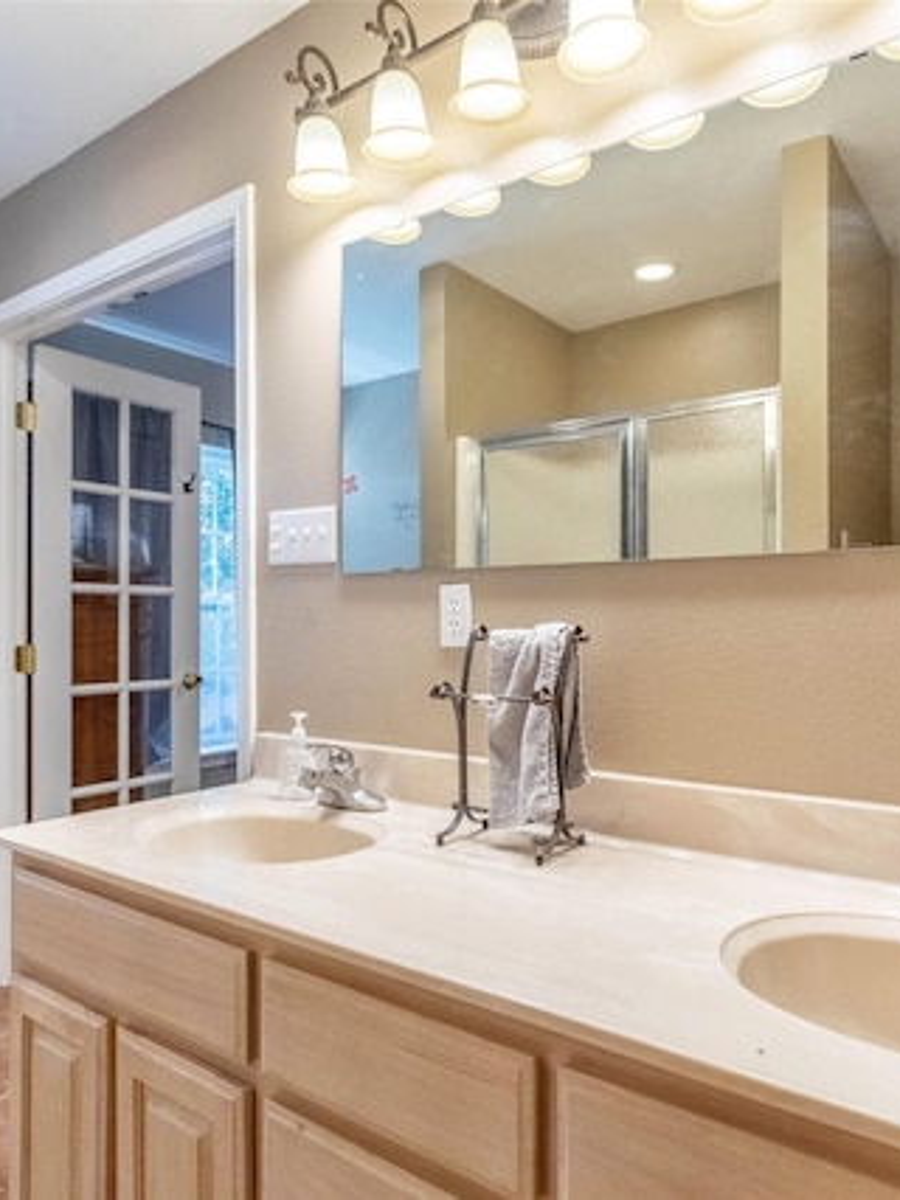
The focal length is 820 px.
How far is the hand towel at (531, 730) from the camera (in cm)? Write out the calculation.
Opposite edges: (533, 626), (538, 824)
Real span ≈ 29.3 cm
Span in the image = √((538 − 533)² + (824 − 626)²) = 198 px
Depth = focal length × real span ÷ span in the image = 820 × 29.3 ÷ 198 = 121.3 cm
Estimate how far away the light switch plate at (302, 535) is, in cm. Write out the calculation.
Opposite edges: (267, 535), (338, 535)
Real span ≈ 14.8 cm
Span in the image = 338 − 267 = 71 px
Depth = focal length × real span ÷ span in the image = 820 × 14.8 ÷ 71 = 170.9 cm
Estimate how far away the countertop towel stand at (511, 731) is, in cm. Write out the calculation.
Opposite edges: (544, 625), (538, 865)
Real span ≈ 35.8 cm
Span in the image = √((544 − 538)² + (865 − 625)²) = 240 px
Depth = focal length × real span ÷ span in the image = 820 × 35.8 ÷ 240 = 122.3 cm
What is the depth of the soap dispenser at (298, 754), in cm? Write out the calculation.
Opposite edges: (303, 711), (295, 798)
Real span ≈ 16.6 cm
Span in the image = √((303 − 295)² + (798 − 711)²) = 87 px
Depth = focal length × real span ÷ span in the image = 820 × 16.6 ÷ 87 = 156.5 cm
